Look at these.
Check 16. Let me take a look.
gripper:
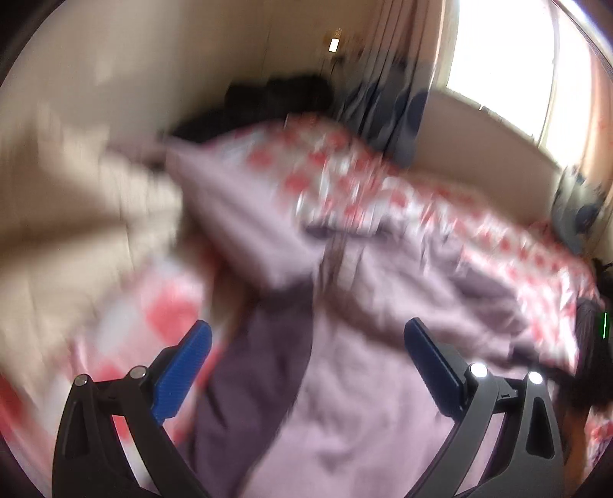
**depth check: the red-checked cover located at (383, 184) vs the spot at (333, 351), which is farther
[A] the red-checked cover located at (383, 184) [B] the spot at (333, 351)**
A

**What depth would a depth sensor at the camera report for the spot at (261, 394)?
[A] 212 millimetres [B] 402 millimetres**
A

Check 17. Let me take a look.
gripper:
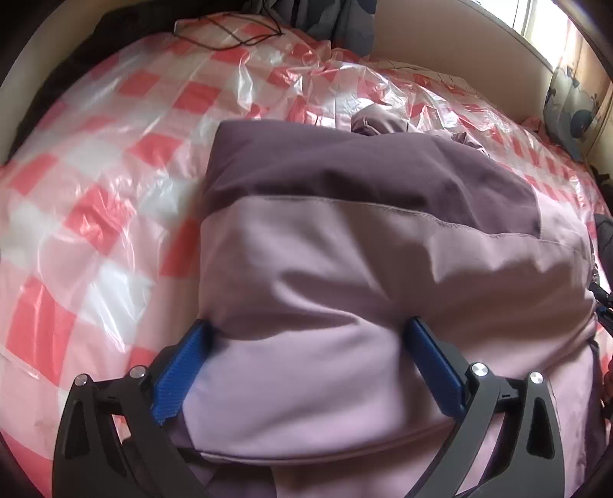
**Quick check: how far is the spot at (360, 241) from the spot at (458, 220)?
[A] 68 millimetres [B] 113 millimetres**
A

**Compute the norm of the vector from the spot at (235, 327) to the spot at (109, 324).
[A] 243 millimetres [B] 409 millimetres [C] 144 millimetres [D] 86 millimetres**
D

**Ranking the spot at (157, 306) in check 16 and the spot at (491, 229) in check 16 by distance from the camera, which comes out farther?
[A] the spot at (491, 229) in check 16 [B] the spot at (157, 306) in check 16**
A

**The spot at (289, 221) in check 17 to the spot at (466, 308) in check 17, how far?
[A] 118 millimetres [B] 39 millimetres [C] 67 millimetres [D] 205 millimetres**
A

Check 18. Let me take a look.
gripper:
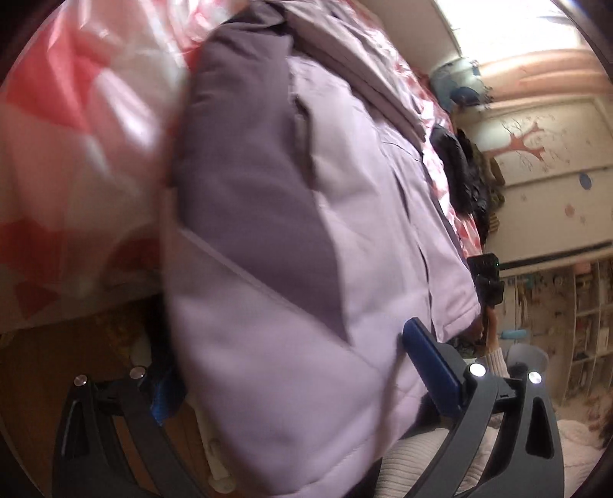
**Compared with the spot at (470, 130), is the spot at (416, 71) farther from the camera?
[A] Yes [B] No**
B

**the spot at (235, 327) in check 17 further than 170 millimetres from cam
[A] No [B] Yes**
A

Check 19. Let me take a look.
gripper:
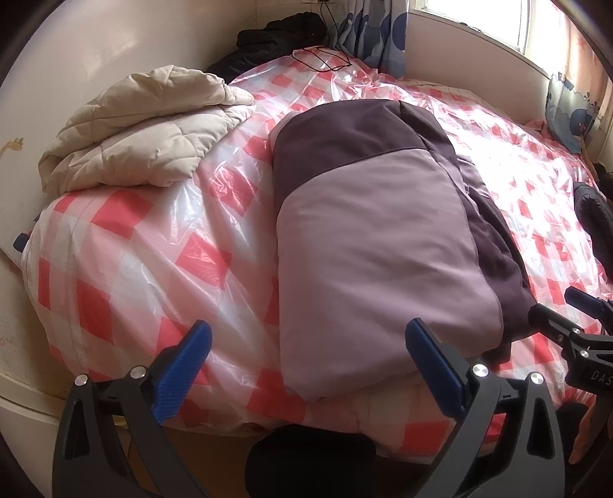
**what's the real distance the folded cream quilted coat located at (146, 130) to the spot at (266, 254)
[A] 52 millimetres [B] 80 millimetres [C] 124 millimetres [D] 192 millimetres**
D

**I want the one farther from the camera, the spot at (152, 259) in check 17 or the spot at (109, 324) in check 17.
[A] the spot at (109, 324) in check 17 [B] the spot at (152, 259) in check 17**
B

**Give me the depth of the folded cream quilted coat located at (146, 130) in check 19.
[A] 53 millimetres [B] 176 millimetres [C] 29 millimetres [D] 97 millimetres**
B

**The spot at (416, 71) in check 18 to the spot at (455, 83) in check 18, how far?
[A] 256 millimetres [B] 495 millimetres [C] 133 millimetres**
A

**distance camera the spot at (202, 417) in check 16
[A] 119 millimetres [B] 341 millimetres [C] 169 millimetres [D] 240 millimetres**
C

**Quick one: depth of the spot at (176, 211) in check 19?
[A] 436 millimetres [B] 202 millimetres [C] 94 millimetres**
B

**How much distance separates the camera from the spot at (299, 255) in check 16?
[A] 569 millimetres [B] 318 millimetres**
B

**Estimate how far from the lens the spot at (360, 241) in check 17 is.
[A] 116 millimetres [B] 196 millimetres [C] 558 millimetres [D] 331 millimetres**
A

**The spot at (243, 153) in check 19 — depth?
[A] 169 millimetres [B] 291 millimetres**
B

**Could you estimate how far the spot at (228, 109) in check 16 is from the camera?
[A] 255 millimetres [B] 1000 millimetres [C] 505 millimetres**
C

